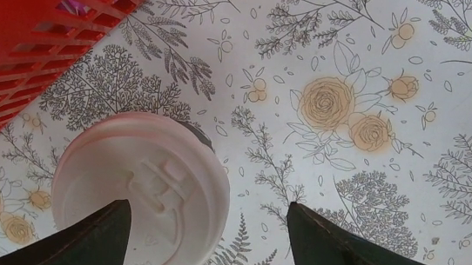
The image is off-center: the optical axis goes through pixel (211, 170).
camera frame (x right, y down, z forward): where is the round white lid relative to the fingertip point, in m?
-0.030, -0.023, 0.003
